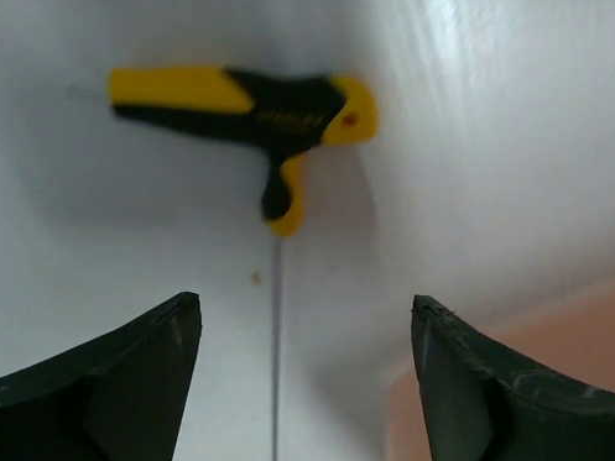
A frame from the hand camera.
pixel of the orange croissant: not in frame
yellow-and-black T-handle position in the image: x=244, y=104
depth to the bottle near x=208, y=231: not in view
